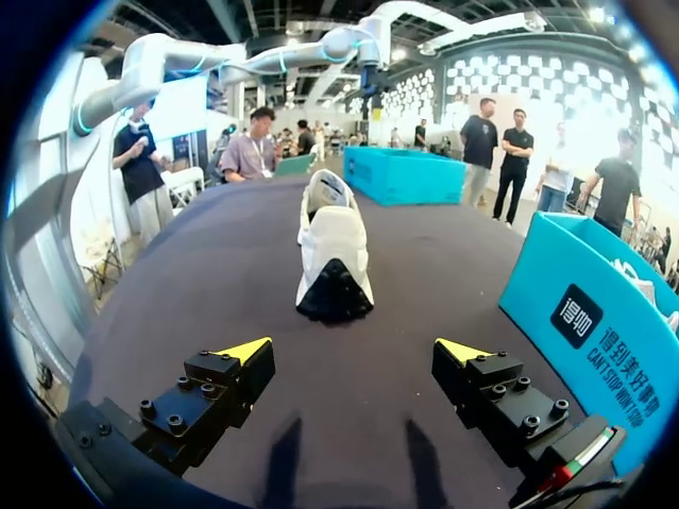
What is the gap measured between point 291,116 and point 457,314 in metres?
7.38

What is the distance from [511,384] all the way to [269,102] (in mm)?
7937

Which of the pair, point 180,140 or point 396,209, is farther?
point 180,140

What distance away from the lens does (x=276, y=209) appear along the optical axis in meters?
0.57

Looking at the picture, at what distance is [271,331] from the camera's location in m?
0.23

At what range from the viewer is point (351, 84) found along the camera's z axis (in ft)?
18.71

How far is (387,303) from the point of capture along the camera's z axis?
0.881 ft

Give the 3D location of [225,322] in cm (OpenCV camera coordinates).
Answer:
(-13.8, 8.0, 23.6)

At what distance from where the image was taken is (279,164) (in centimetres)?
133.6

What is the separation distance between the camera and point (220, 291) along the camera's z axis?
0.938 feet

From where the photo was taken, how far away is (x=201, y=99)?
5.067 feet

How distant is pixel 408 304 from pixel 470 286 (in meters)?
0.11

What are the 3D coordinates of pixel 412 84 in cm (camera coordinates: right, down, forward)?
(200.0, -494.8, 482.5)

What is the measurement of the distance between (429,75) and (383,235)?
658.8 centimetres

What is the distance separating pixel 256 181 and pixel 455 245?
0.87 meters

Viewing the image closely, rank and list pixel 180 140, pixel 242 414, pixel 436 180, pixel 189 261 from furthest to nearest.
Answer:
pixel 180 140
pixel 436 180
pixel 189 261
pixel 242 414

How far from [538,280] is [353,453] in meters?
0.26

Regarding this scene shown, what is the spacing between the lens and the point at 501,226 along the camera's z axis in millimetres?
505

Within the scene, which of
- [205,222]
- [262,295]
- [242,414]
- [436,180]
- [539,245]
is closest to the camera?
[242,414]

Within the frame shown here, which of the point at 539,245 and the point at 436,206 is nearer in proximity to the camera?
the point at 539,245

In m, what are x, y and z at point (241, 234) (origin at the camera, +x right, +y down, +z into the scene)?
(-0.210, -0.044, 0.448)

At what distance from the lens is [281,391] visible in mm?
167
